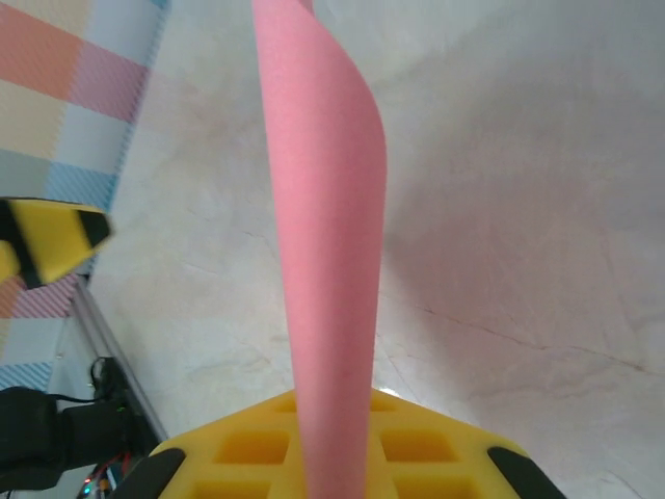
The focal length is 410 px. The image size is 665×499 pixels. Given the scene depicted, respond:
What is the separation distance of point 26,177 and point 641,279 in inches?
27.50

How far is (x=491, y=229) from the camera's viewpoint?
213 mm

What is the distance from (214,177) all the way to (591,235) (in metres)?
0.333

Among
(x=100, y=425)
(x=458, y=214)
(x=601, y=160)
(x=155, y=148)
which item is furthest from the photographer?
(x=155, y=148)

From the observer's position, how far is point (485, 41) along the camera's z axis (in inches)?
8.97

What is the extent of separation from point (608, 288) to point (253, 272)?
253mm

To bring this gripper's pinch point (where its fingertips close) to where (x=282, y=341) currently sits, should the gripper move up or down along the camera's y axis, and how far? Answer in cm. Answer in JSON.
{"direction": "down", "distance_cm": 3.4}

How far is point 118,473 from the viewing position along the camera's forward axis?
1.432ft

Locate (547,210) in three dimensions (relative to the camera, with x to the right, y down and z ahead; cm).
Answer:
(10.6, -2.0, 19.6)

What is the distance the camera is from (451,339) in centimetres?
22.1

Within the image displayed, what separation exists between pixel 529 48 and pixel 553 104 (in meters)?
0.036

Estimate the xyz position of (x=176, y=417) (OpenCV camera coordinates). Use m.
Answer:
(-0.152, 0.167, 0.406)

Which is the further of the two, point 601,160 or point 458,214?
point 458,214

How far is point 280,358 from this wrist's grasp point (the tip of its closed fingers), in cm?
22.8

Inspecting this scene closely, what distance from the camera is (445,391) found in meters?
0.220

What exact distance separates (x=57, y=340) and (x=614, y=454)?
79.2 centimetres

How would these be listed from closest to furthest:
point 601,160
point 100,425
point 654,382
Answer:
point 654,382
point 601,160
point 100,425

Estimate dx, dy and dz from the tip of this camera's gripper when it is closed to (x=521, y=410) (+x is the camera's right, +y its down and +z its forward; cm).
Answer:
(9.1, 4.1, 10.0)

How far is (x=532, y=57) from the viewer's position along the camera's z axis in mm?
209

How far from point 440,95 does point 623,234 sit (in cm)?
12.7

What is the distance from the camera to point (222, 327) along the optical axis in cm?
36.9

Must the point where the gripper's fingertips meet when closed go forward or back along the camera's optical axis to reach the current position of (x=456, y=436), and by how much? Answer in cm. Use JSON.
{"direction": "back", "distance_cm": 2.7}

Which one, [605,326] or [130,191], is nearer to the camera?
[605,326]

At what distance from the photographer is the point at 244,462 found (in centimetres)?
7.0

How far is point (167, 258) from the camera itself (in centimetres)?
45.8

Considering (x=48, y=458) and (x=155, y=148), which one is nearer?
(x=48, y=458)

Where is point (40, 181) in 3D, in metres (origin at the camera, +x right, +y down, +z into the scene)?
(-0.416, -0.101, 0.585)
